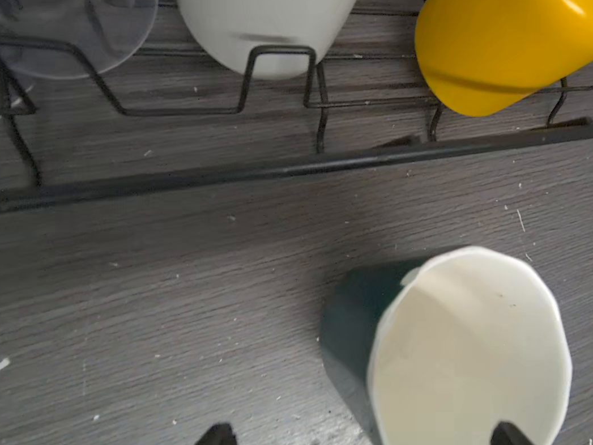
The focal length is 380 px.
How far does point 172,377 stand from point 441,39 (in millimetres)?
224

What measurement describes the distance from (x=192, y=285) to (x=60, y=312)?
6.1 centimetres

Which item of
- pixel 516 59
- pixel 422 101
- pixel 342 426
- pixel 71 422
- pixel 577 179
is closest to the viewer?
pixel 516 59

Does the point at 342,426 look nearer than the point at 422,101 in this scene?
Yes

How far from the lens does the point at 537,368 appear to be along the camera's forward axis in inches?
5.52

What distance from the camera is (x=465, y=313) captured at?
0.599ft

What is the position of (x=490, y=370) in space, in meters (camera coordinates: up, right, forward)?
(-0.064, 0.091, 0.162)

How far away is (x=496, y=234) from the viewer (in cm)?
25.6

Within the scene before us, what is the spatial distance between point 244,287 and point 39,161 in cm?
11.6

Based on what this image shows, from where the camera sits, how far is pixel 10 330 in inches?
8.01

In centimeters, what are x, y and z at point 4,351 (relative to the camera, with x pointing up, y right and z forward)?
(-5.7, -13.4, 20.2)

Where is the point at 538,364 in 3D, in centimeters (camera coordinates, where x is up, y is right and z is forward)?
(-5.4, 9.9, 14.0)

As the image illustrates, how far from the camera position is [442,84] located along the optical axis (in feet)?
0.711

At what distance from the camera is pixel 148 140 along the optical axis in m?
0.221

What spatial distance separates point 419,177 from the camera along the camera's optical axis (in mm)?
249

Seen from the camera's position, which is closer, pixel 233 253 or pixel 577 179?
pixel 233 253

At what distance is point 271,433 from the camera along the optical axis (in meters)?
0.218

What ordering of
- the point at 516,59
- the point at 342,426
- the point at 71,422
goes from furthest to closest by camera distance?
1. the point at 342,426
2. the point at 71,422
3. the point at 516,59

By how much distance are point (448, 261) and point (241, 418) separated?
0.150 m

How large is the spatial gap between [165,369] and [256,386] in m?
0.049

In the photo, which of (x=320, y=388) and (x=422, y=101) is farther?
(x=422, y=101)

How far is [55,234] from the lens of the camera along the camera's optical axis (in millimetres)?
210

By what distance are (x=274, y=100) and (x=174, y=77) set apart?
0.180ft
